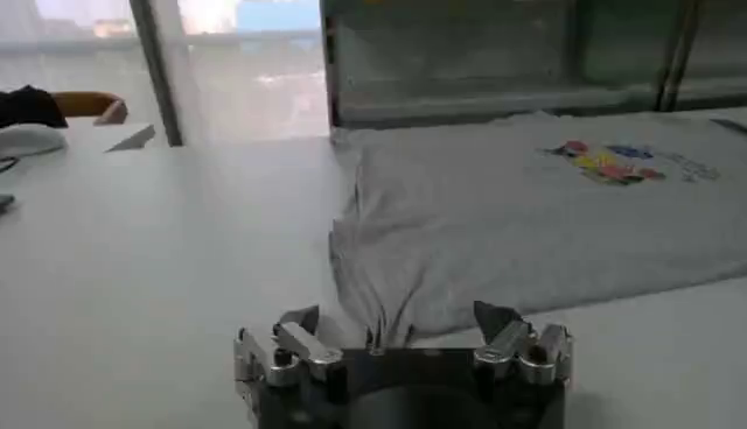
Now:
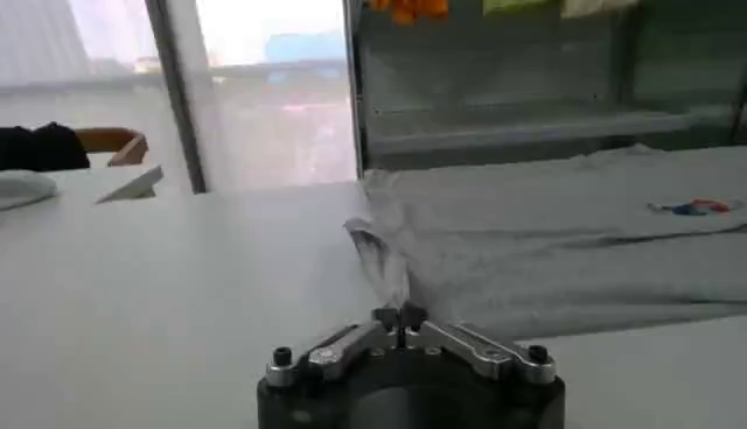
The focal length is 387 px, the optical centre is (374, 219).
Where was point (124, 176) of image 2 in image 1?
[121, 132]
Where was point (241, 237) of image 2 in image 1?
[235, 174]
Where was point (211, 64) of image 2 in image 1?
[187, 30]
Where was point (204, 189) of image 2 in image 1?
[182, 155]
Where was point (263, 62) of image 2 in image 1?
[235, 31]
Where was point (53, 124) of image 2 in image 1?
[27, 87]
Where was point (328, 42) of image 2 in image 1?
[302, 13]
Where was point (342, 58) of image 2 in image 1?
[316, 30]
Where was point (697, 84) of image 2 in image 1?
[632, 64]
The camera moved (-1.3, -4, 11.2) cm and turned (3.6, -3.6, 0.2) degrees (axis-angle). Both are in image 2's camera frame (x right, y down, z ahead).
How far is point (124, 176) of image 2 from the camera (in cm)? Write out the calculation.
In image 1: (121, 132)
Lens distortion: small
With the camera's turn undone = (121, 132) rotated by (-3.6, 3.6, -0.2) degrees = (157, 161)
Parallax in x = 157 - 124 = 33 px
Pixels from centre = 157 - 374 = -217 px
Depth = (focal length * move right - pixels from centre * move ahead) / parallax = (387 * (-1.3) - (-217) * 11.2) / 33 = (-503.1 - (-2430.4)) / 33 = 1927.3 / 33 = 58.4 cm
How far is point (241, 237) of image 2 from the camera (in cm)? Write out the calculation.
In image 1: (235, 174)
Lens distortion: small
With the camera's turn undone = (235, 174) rotated by (-3.6, 3.6, -0.2) degrees = (262, 200)
Parallax in y = 200 - 237 = -37 px
Pixels from centre = 200 - 219 = -19 px
Depth = (focal length * move down - pixels from centre * move ahead) / parallax = (387 * (-4) - (-19) * 11.2) / (-37) = (-1548 - (-212.8)) / (-37) = -1335.2 / (-37) = 36.1 cm
